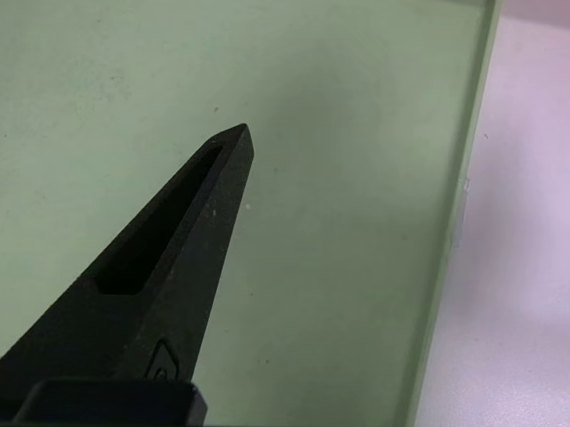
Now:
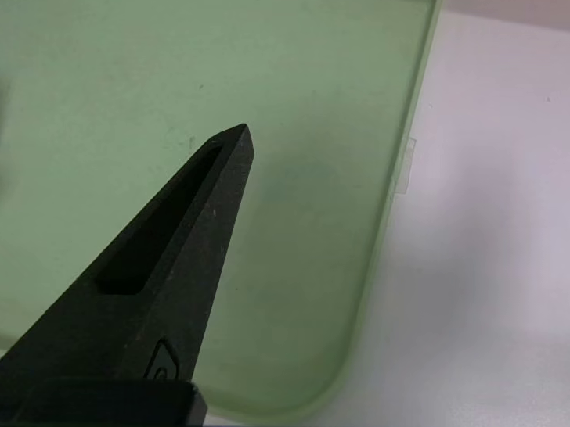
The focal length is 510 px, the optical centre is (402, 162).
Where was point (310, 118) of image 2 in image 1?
[346, 151]
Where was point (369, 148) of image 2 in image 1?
[417, 189]
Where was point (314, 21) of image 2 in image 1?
[347, 28]
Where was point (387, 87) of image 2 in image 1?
[436, 112]
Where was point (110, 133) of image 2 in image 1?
[111, 167]
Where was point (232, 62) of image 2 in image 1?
[251, 78]
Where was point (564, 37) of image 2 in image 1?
out of view
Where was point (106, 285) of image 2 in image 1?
on the gripper
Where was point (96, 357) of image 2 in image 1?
on the gripper
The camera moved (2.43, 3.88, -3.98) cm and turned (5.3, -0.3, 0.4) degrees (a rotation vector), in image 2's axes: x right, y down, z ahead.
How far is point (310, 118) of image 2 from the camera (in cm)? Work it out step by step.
Same point in image 1: (346, 151)
Lens distortion: small
With the camera's turn undone = (346, 151) rotated by (-5.3, 0.3, -0.4) degrees = (349, 199)
Disparity in y = 199 - 118 = 81 px
Pixels from centre = 199 - 162 = 37 px
Depth = (focal length * move down - pixels from centre * move ahead) / disparity = (510 * 3.88 - 37 * (-3.98)) / 81 = (1978.8 - (-147.26)) / 81 = 2126.06 / 81 = 26.2 cm
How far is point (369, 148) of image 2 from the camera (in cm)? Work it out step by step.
Same point in image 1: (417, 189)
Lens distortion: small
With the camera's turn undone = (417, 189) rotated by (-5.3, 0.3, -0.4) degrees = (420, 237)
Disparity in y = 237 - 148 = 89 px
Pixels from centre = 237 - 162 = 75 px
Depth = (focal length * move down - pixels from centre * move ahead) / disparity = (510 * 3.88 - 75 * (-3.98)) / 89 = (1978.8 - (-298.5)) / 89 = 2277.3 / 89 = 25.6 cm
